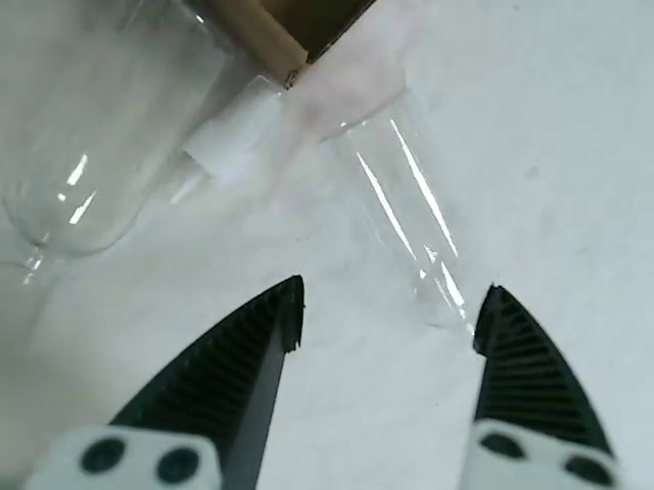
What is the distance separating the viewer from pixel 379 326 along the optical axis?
0.698ft

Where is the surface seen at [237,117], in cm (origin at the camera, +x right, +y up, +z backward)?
(-4.1, 5.3, -19.1)

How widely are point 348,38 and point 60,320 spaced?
0.168 metres

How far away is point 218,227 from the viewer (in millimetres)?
196

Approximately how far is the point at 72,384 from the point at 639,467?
0.951ft

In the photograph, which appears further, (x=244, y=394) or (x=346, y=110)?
(x=346, y=110)

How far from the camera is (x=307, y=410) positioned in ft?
0.702

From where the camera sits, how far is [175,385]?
91 mm

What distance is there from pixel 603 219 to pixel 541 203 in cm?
3.5

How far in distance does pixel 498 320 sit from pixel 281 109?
126 millimetres

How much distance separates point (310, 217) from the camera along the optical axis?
201 mm

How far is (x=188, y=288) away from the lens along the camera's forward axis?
19.8 centimetres

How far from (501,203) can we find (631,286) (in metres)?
0.085

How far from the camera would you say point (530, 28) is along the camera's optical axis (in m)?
0.207

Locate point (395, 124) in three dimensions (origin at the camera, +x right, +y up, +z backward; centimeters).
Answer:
(2.6, 5.3, -20.2)

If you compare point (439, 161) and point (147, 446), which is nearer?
point (147, 446)

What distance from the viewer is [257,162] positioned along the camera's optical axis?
0.194 m

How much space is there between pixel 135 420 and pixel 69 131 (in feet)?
0.473

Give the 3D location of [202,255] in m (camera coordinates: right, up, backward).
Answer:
(-0.058, -0.004, -0.197)

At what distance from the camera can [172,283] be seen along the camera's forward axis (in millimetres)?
196
